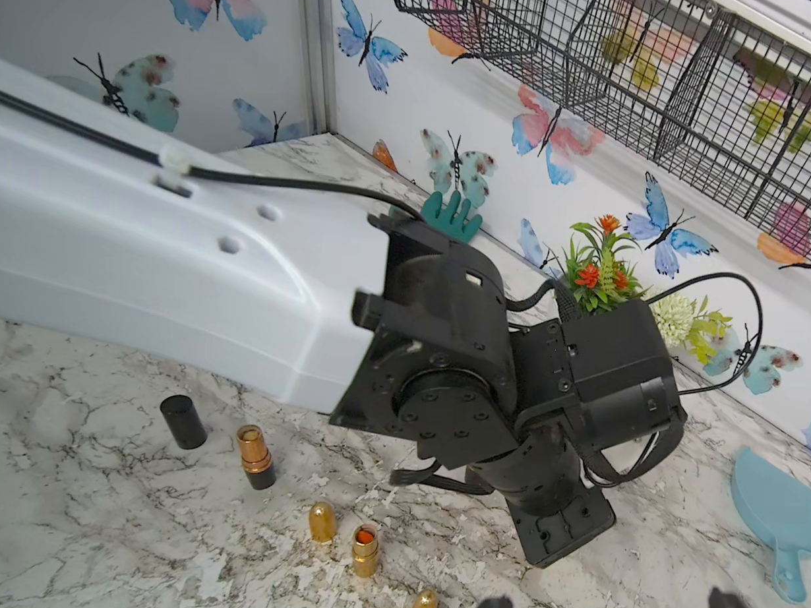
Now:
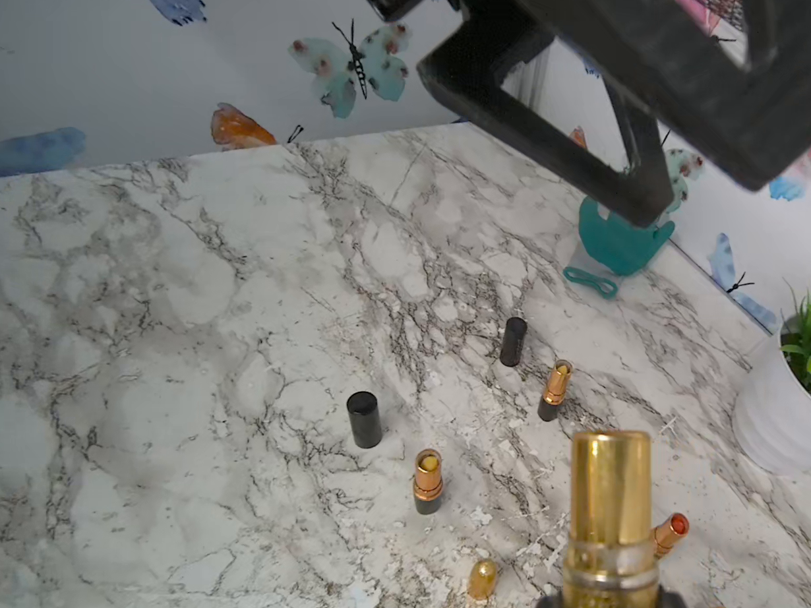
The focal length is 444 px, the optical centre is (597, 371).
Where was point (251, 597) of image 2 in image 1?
[90, 589]
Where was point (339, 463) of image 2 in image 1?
[165, 466]
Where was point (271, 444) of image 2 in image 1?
[84, 464]
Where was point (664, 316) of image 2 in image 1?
hidden
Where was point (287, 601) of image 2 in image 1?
[129, 583]
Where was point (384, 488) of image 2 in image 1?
[216, 477]
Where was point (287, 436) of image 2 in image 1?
[102, 454]
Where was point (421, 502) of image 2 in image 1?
[253, 476]
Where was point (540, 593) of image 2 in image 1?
[381, 523]
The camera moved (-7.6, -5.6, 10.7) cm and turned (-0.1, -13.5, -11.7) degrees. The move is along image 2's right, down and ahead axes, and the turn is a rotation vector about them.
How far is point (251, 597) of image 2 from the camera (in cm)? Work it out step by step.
Same point in image 1: (90, 589)
Lens distortion: small, but non-square pixels can throw off triangulation
Estimated depth ≈ 27.0 cm
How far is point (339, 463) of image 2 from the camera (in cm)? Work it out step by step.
Same point in image 1: (165, 466)
Lens distortion: small
Corrected for the turn = (165, 466) rotated by (0.1, 13.5, 11.7) degrees = (325, 384)
Shift in y = 384 − 463 = -79 px
Pixels from centre = 384 − 371 = 13 px
Depth = (focal length × move down − pixels from centre × move ahead) ÷ shift = (444 × (-5.6) − 13 × 10.7) ÷ (-79) = (-2486.4 − 139.1) ÷ (-79) = -2625.5 ÷ (-79) = 33.2 cm
